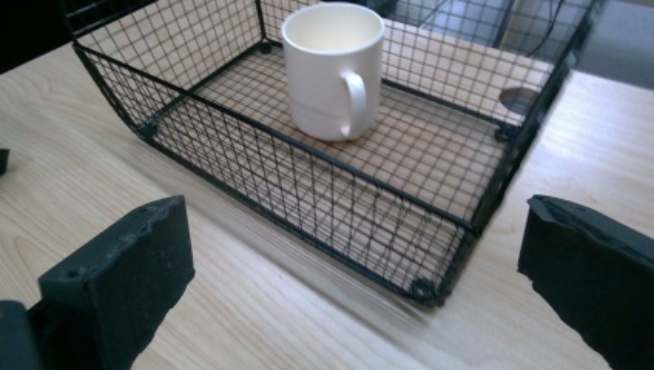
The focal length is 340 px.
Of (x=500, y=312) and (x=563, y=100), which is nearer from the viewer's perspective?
(x=500, y=312)

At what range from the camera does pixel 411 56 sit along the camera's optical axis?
402 mm

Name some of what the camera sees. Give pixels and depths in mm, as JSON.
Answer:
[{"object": "mug", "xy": [333, 70], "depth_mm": 245}]

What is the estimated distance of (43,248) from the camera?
262 mm

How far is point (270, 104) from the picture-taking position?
1.170ft

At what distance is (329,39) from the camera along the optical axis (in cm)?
30.6

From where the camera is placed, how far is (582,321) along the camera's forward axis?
0.069 m

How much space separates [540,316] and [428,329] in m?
0.073

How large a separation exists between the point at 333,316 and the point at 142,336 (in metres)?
0.169

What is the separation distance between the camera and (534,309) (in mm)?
216

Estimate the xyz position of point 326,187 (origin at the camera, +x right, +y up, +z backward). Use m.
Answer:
(0.000, -0.002, -0.284)

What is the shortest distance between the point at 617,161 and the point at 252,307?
1.069 ft

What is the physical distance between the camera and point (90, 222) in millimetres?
275

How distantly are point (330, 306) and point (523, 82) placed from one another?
0.316 m

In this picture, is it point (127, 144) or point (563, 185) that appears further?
point (127, 144)

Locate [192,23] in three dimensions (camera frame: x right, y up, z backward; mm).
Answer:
(-196, 235, -486)

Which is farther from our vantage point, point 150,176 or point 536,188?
point 150,176

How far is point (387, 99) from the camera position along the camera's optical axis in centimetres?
35.2
